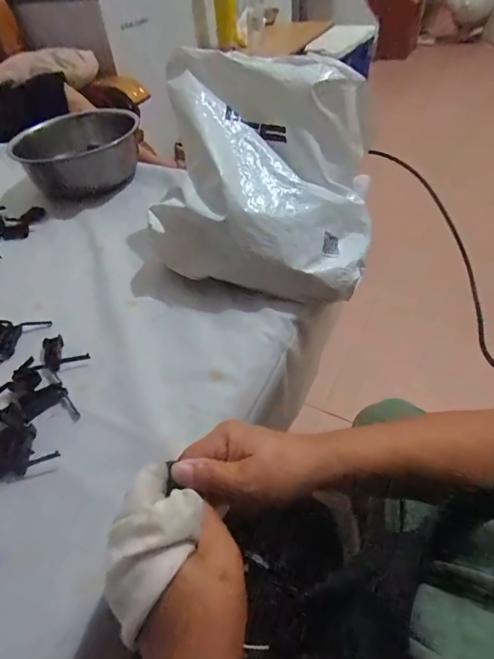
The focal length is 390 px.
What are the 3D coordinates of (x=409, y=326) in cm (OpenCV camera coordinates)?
(40.9, -0.5, 100.0)

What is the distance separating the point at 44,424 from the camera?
0.39 meters

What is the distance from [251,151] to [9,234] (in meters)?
0.44

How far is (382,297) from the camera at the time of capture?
0.96m

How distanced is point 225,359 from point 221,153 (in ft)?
0.81

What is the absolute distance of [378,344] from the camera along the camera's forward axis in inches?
42.04

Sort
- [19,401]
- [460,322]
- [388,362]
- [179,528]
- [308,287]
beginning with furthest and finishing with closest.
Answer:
[388,362] → [460,322] → [308,287] → [19,401] → [179,528]

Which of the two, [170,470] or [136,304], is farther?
[136,304]

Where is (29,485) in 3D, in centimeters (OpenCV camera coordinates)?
(-20.2, 14.5, 35.4)

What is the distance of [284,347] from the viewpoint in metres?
0.46

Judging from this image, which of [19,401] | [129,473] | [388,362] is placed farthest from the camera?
[388,362]

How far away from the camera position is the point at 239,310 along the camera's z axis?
0.48 metres

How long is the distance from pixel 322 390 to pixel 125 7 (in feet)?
4.99

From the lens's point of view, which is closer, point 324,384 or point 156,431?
point 156,431

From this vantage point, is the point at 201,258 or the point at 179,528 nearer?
the point at 179,528

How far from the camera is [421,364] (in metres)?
1.07

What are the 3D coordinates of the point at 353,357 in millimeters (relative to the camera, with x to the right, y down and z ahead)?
(300, 80, 1111)

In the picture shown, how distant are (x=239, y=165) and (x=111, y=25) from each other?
1385 millimetres

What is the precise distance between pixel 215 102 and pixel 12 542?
0.53 meters

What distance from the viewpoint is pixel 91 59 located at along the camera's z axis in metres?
1.34

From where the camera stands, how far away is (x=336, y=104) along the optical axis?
0.51 meters

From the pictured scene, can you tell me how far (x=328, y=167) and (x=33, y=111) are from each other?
3.379 feet

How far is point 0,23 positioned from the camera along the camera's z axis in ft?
4.64
